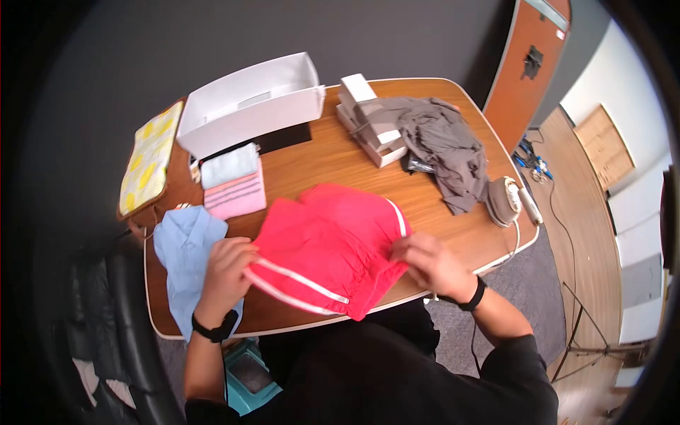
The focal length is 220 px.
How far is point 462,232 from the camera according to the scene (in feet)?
1.685

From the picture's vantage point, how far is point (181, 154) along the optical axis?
42.9 cm

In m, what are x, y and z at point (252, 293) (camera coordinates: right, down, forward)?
(-0.233, 0.183, 0.476)

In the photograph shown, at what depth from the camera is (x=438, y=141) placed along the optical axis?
0.503 metres

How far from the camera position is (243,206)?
1.686 feet

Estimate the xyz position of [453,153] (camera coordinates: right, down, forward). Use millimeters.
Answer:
(278, -173, 503)

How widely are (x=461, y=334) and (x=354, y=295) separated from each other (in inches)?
42.41

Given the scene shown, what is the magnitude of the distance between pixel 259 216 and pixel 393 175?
1.179ft

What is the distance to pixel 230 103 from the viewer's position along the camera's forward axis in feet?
1.799

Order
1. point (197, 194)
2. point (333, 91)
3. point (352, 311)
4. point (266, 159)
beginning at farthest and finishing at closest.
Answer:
point (333, 91) → point (266, 159) → point (197, 194) → point (352, 311)

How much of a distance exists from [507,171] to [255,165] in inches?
31.77

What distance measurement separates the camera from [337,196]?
49.8 centimetres

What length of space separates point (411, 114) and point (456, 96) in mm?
359

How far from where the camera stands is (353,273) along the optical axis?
368 millimetres

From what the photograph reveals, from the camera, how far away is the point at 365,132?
0.527m

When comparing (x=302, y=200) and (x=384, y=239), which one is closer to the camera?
(x=384, y=239)

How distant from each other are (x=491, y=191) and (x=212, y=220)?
0.739 meters

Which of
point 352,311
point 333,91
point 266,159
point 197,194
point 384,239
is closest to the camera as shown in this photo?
point 352,311

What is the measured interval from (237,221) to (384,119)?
0.452 meters

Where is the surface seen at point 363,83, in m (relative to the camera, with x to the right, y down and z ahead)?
(0.044, -0.366, 0.503)

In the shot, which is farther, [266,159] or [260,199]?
[266,159]

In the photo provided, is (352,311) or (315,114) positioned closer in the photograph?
(352,311)

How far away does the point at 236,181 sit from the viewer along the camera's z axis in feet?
1.700
